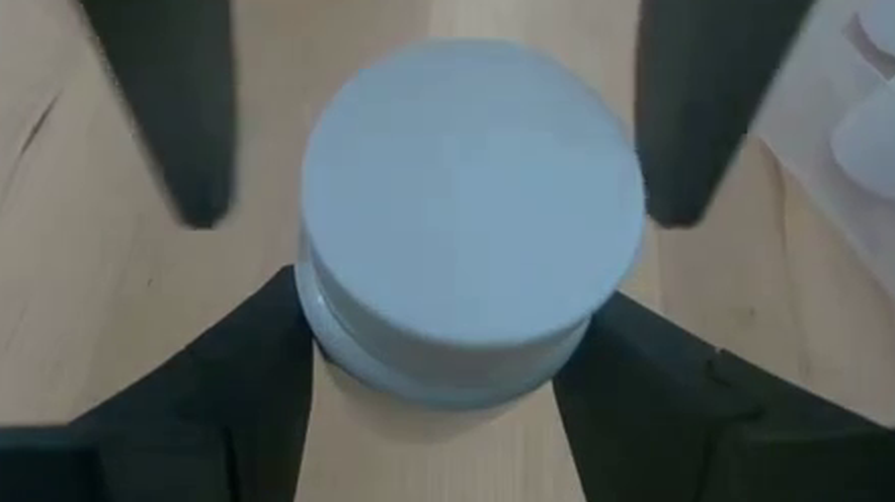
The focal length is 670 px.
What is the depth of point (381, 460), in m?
0.202
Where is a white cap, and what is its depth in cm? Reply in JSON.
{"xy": [472, 215], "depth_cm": 7.2}
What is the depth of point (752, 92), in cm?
7.3
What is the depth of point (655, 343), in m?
0.080
